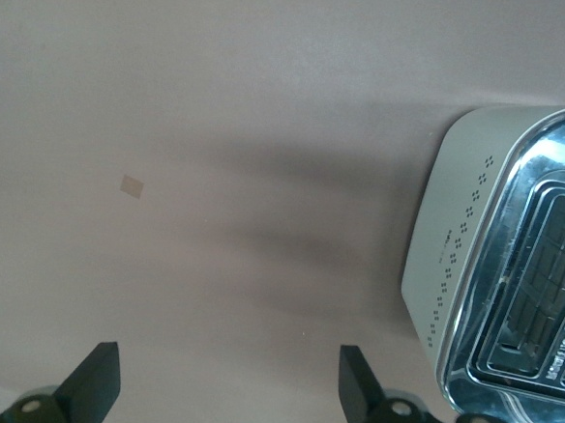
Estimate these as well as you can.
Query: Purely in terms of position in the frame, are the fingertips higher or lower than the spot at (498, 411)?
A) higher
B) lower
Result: A) higher
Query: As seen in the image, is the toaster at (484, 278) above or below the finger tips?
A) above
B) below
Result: A) above
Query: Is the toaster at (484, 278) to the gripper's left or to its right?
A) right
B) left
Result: A) right
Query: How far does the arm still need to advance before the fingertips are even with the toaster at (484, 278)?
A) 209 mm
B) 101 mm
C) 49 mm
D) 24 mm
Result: B) 101 mm
